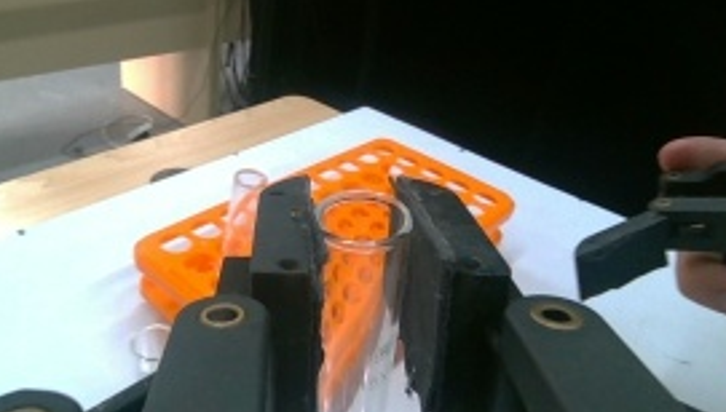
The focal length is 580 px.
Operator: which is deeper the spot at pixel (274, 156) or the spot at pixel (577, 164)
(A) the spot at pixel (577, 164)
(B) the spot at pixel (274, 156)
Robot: A
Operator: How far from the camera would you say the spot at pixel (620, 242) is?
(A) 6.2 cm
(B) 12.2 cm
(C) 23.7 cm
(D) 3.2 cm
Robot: C
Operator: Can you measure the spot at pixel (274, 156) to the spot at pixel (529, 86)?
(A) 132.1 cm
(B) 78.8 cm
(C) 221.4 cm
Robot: B
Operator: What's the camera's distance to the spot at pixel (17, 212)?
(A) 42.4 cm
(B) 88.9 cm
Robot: A
